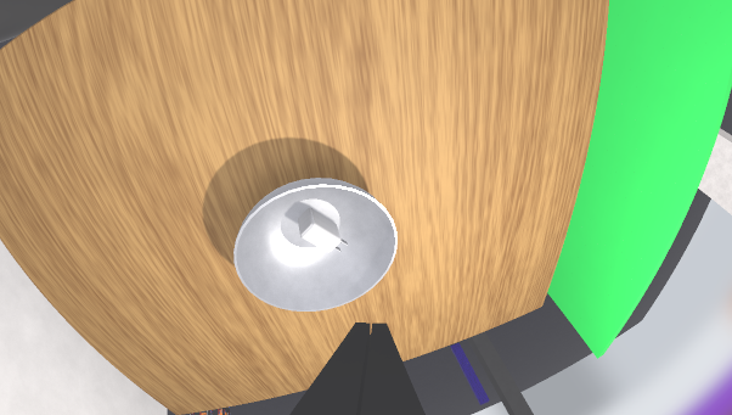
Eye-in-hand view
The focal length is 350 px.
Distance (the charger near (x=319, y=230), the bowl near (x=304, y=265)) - 8.8 centimeters
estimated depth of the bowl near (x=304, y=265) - 46.7 centimeters
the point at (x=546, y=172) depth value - 50.6 centimeters
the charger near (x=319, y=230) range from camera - 40.3 centimeters
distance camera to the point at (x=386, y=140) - 40.8 centimeters
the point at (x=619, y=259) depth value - 52.7 centimeters
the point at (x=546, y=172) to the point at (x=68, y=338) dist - 88.4 centimeters
